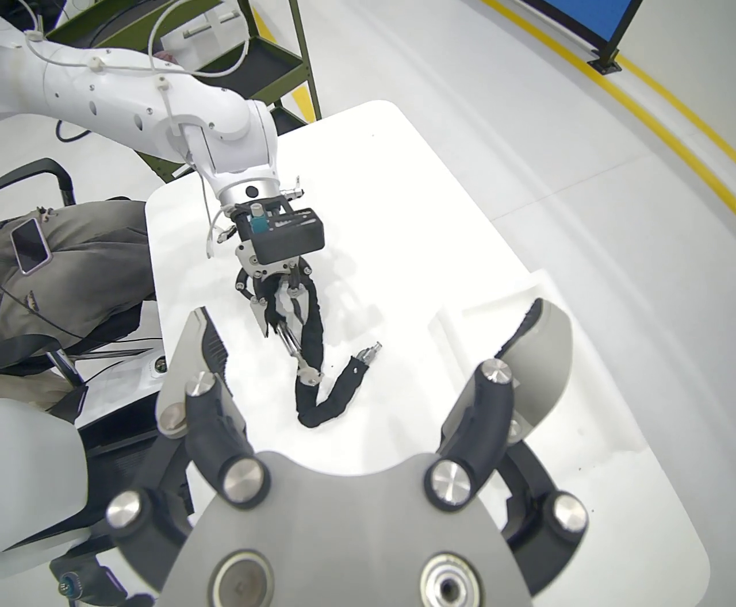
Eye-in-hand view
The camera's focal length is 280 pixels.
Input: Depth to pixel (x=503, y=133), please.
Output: 53.4 inches
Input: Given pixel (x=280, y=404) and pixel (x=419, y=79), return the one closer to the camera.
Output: pixel (x=280, y=404)
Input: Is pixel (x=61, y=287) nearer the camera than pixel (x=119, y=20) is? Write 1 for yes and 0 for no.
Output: 1
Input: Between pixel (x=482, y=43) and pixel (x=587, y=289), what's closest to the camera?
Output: pixel (x=587, y=289)
